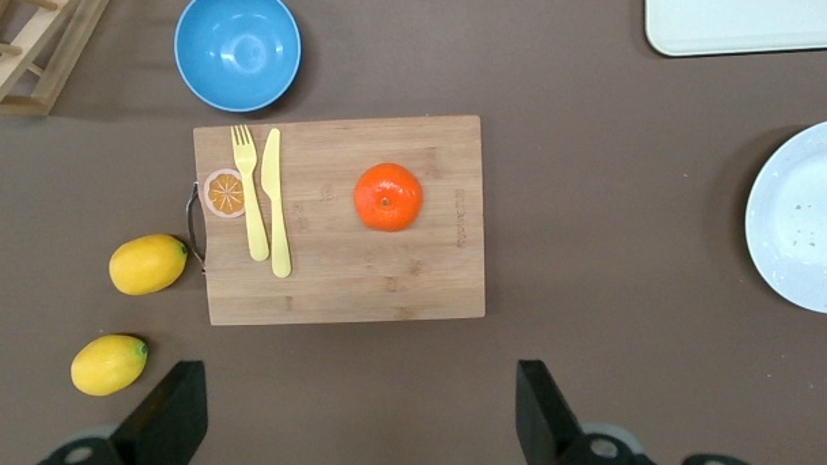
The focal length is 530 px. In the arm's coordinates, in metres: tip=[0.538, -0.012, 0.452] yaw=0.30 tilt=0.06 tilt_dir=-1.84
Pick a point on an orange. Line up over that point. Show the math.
Orange: at (386, 197)
Where the gripper would land: (399, 179)
Offset right in the picture ≈ -0.013 m
Offset up in the picture ≈ -0.018 m
Picture right, in the arm's axes = (cos(yaw), sin(yaw)) = (cos(0.30), sin(0.30)) = (0.955, 0.296)
Picture up, in the arm's axes = (-sin(yaw), cos(yaw)) = (-0.296, 0.955)
Move = offset right × picture right + offset up × picture up = -0.013 × (0.955, 0.296) + (-0.018) × (-0.296, 0.955) = (-0.007, -0.021) m
New position = tip + move = (0.538, -0.012) + (-0.007, -0.021) = (0.531, -0.033) m
Distance to move = √((-0.007)² + (-0.021)²) = 0.022 m
Lined up before the move (within 0.02 m)? 0.022 ≥ 0.02, so no
